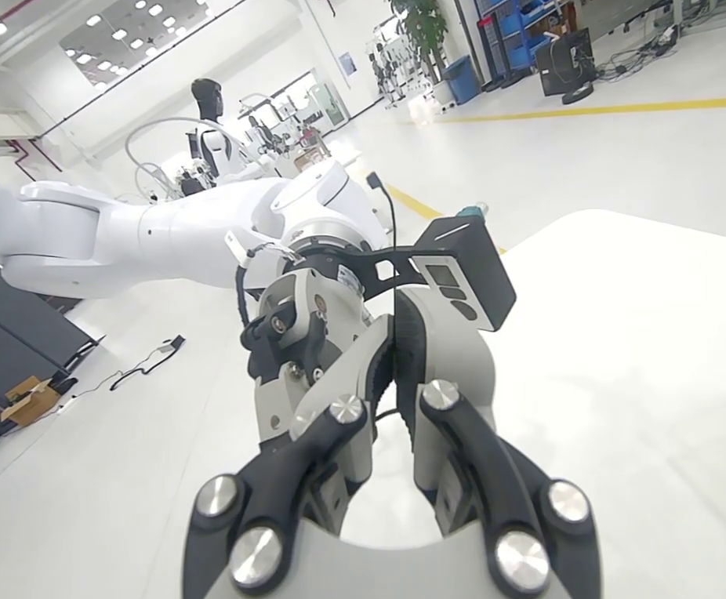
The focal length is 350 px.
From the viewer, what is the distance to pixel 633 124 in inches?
81.75

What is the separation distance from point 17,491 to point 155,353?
4.078 ft

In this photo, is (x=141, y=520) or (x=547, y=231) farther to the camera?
(x=141, y=520)

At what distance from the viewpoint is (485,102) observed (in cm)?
435.3

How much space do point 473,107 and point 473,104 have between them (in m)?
0.085

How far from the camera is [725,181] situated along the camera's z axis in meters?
1.319

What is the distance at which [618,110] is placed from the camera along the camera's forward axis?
232.1 centimetres

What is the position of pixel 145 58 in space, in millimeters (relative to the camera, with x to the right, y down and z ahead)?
(-3347, -3746, 5925)

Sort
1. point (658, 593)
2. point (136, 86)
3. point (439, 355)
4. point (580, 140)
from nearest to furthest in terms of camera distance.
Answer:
point (439, 355)
point (658, 593)
point (580, 140)
point (136, 86)

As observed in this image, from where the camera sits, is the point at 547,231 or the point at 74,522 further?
the point at 74,522

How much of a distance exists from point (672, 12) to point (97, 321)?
23.069 ft

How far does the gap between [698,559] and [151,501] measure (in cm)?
209.7

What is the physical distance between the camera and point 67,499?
2124mm

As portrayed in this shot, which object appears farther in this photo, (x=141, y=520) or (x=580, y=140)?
(x=580, y=140)

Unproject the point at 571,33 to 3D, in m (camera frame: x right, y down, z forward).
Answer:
(1.759, -2.216, 2.847)

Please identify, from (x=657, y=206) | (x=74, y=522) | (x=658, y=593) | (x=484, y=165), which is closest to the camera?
(x=658, y=593)

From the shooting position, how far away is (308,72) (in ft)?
19.667

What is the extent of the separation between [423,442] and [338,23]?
7.050 m

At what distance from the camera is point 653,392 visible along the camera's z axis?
11.31 inches

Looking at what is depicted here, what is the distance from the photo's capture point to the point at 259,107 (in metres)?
5.759

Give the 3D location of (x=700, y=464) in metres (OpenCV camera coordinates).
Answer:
(0.251, 0.123, 0.233)

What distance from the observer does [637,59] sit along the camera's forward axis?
275.1 cm

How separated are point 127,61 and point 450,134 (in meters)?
5.337
